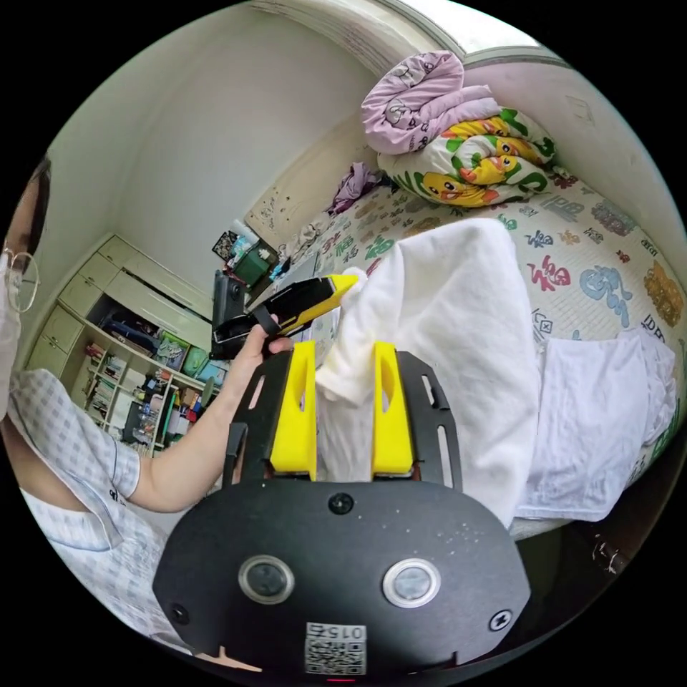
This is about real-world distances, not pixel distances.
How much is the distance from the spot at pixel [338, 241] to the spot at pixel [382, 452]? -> 1326 mm.
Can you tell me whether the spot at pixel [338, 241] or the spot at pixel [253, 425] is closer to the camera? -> The spot at pixel [253, 425].
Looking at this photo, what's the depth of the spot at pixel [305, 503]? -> 44 mm.
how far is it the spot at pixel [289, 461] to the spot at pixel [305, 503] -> 18 mm.
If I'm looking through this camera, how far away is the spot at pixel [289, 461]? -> 60 mm.
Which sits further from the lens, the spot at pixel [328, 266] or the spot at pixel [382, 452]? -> The spot at pixel [328, 266].
